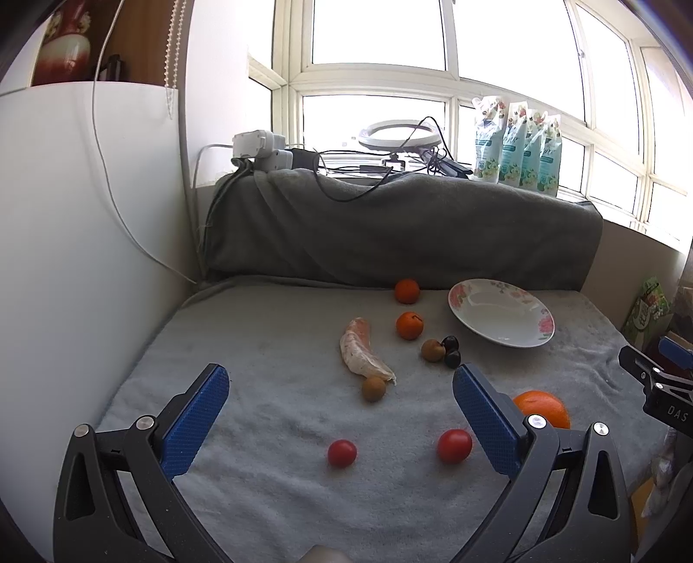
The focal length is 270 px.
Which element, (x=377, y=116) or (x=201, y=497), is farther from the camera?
(x=377, y=116)

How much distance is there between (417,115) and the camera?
3.161 ft

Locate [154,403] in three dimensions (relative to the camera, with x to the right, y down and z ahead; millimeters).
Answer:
(-214, 132, 228)

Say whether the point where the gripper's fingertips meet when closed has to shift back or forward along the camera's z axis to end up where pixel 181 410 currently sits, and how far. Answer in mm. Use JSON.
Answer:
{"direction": "back", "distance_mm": 59}

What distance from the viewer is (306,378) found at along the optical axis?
11.24 inches

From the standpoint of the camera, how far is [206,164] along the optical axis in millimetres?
436

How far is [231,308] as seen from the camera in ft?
1.328

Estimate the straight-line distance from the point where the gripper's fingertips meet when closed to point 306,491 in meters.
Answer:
0.137

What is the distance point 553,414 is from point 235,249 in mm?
498

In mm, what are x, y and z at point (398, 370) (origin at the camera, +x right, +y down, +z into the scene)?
(66, 96, 295)

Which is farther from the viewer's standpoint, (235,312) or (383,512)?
(235,312)

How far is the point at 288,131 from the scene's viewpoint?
979mm

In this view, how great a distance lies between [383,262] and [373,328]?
12.2 cm

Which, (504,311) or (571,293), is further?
(571,293)

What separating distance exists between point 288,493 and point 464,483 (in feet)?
0.480

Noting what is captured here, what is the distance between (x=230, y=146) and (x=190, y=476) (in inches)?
22.25

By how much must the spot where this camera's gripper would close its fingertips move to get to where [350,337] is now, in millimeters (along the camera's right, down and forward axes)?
(11, 23, 182)

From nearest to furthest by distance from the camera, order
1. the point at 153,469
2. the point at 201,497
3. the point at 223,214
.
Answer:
the point at 153,469 < the point at 201,497 < the point at 223,214

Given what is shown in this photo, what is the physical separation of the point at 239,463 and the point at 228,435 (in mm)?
34

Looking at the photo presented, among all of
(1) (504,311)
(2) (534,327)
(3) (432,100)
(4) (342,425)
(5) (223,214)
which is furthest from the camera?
(3) (432,100)

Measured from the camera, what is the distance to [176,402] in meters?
0.074

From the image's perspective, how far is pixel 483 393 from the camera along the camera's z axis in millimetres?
81

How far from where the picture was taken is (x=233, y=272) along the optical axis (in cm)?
46.3

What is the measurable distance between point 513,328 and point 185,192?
603mm

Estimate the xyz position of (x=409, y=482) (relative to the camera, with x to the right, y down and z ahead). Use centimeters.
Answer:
(5.6, 16.0, 17.2)

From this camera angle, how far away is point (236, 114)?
533mm

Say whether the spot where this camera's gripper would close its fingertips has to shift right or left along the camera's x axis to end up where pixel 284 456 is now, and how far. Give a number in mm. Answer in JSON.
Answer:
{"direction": "left", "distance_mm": 50}
